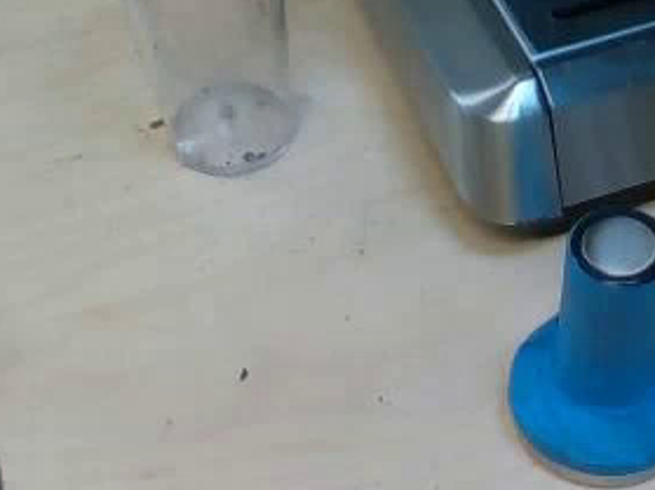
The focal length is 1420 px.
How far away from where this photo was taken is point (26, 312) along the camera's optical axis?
0.422 m

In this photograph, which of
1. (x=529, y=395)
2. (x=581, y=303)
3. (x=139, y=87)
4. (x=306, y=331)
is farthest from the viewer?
(x=139, y=87)

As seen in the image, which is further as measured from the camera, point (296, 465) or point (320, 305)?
point (320, 305)

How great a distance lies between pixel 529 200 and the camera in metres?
0.397

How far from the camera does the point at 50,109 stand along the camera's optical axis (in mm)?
475

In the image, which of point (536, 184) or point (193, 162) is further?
point (193, 162)

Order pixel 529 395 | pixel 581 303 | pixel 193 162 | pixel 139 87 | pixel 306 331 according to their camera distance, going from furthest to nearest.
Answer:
pixel 139 87, pixel 193 162, pixel 306 331, pixel 529 395, pixel 581 303

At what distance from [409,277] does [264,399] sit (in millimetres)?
57

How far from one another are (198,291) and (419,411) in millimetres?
78

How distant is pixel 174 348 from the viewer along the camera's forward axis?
1.342 feet

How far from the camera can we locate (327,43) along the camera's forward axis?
482 mm

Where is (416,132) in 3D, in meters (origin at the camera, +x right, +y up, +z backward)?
(0.028, 0.036, -0.453)

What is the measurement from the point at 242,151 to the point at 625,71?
0.123 meters

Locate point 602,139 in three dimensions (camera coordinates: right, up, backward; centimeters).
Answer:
(7.7, 2.9, -39.3)

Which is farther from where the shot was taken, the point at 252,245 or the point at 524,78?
the point at 252,245

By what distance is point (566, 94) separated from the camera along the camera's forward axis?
15.11 inches

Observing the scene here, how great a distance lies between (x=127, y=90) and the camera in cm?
47.7

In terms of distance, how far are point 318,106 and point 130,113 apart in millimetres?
62

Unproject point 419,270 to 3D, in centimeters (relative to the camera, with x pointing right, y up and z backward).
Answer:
(2.7, -0.8, -41.8)

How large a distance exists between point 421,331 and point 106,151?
12.5 cm

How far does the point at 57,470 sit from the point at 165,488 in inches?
1.20

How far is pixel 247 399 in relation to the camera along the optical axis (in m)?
0.396

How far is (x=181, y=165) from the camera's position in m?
0.453
